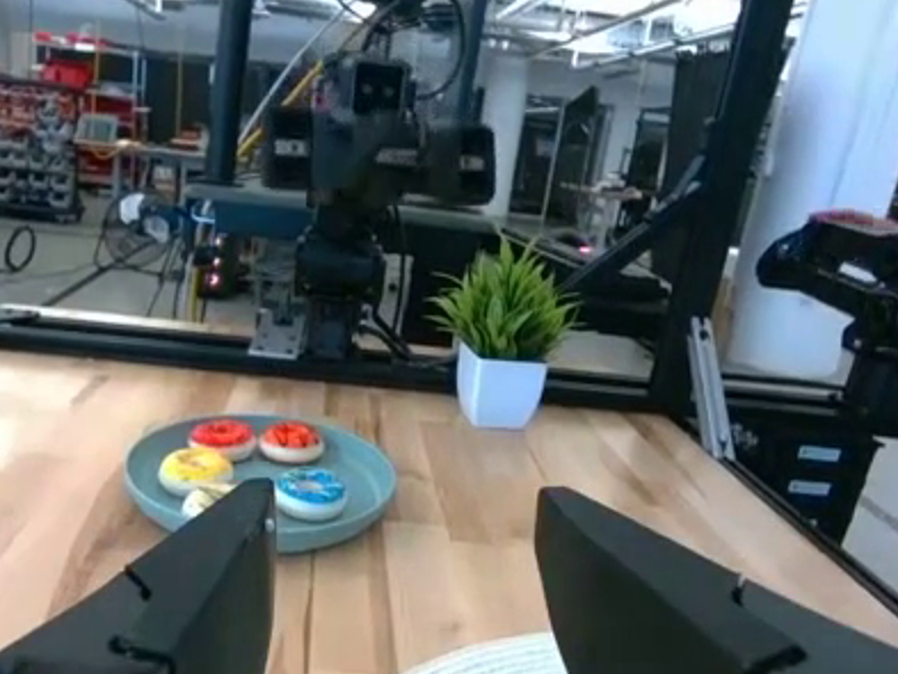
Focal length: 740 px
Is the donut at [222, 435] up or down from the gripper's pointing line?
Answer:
down
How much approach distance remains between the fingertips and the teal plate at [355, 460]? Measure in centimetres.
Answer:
38.5 cm
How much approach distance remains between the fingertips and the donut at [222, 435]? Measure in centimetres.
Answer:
37.5 cm
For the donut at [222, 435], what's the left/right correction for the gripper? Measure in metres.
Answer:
0.099 m to the left
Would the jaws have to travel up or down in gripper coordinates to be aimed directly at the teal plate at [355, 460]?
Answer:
down
